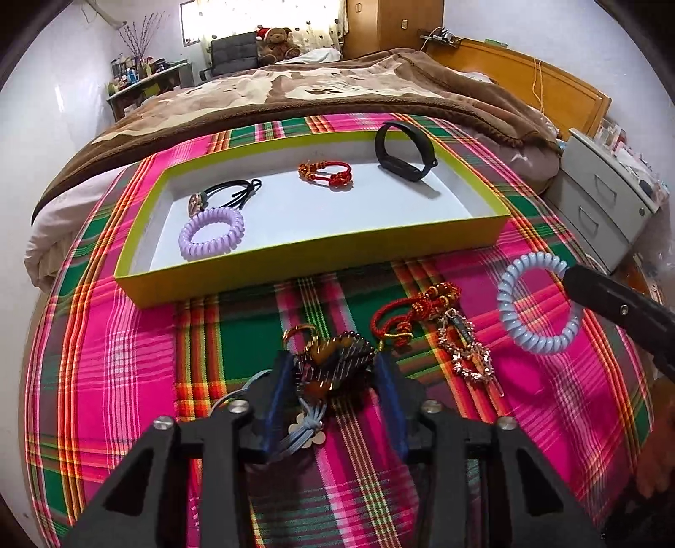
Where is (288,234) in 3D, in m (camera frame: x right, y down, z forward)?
(-0.032, -0.040, 0.181)

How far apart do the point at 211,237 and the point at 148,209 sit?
0.069m

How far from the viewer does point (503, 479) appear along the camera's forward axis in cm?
4.4

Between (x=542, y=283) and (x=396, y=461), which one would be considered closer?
(x=396, y=461)

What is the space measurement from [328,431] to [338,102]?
563 millimetres

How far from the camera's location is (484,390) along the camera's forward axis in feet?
0.387

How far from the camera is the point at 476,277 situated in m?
0.163

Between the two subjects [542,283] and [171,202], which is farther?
[171,202]

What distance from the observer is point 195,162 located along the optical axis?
20.8cm

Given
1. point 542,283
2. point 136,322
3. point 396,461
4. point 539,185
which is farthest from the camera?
point 539,185

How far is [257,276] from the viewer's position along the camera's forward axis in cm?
14.8

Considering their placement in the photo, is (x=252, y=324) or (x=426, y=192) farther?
(x=426, y=192)

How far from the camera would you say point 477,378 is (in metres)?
0.119

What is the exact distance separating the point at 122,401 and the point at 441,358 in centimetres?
19.1

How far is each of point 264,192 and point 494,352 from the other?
21.5cm

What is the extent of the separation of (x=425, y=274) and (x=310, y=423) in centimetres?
11.5

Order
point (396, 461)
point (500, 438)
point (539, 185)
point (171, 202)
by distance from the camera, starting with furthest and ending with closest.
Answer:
point (539, 185) > point (171, 202) > point (396, 461) > point (500, 438)

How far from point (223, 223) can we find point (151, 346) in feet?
0.357

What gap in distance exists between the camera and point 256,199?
206mm

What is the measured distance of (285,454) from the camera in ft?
0.319

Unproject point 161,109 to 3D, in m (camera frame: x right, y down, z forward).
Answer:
(-0.688, -0.724, 0.672)

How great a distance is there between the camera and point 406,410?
75 millimetres

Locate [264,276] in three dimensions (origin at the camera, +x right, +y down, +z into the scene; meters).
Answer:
(-0.041, -0.008, 0.149)
